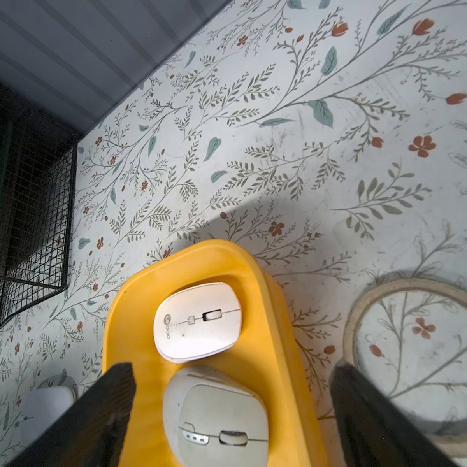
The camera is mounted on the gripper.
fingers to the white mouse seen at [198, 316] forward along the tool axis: 0.111 m
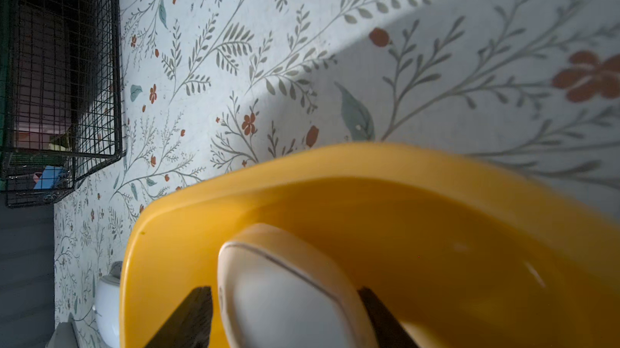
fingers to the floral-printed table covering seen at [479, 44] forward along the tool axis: 0.031 m
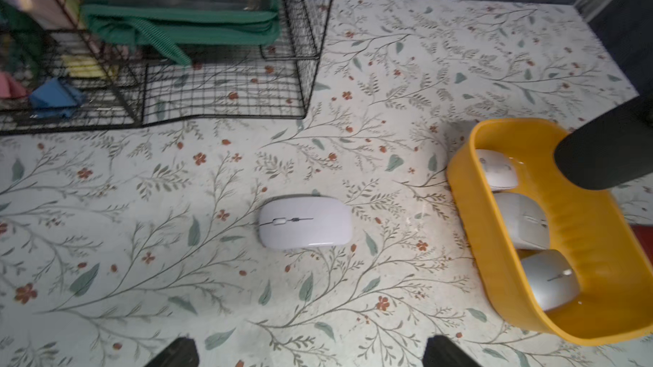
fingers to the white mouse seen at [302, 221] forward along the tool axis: 0.173 m
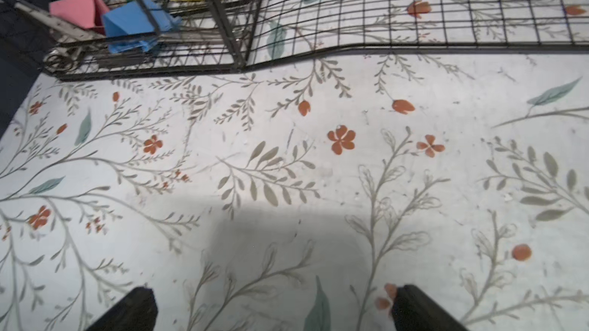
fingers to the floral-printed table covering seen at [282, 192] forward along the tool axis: 0.056 m
